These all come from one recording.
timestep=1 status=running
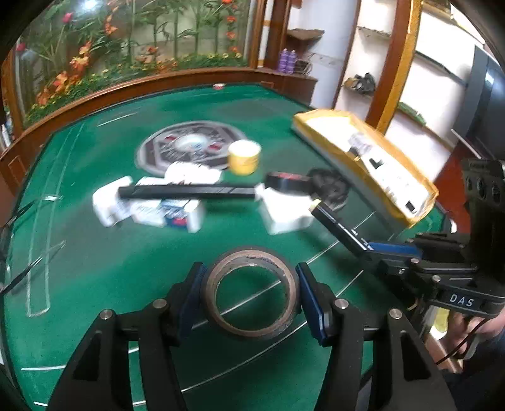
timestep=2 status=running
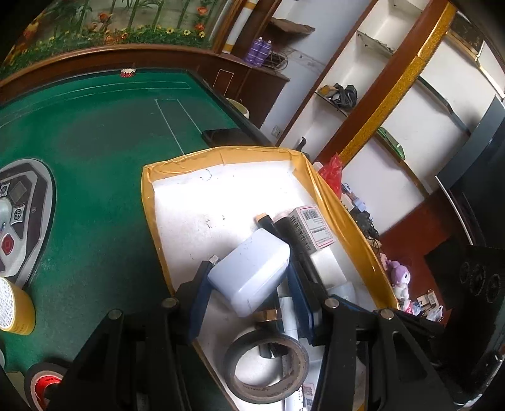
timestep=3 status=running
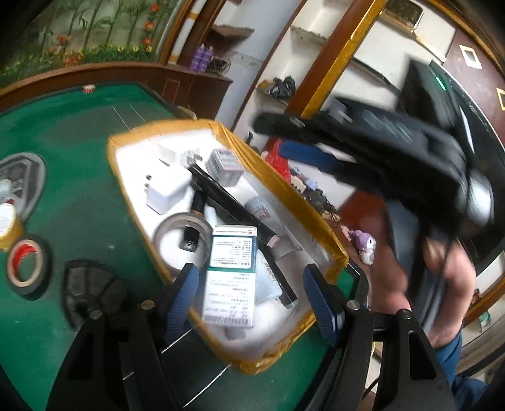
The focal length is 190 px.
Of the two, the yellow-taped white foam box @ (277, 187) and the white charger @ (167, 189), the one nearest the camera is the white charger.
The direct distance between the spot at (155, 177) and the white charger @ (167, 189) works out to 1.8 centimeters.
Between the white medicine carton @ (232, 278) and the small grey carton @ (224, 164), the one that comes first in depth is the white medicine carton.
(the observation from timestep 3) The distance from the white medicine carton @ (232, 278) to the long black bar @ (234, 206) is 8.1 centimeters.
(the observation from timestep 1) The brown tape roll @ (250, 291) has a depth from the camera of 14.3 centimeters.
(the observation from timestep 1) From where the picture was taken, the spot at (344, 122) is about 36.5 centimeters away.
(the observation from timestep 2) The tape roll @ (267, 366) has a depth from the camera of 10.6 centimeters.
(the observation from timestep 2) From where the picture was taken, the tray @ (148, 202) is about 11.9 centimeters away.
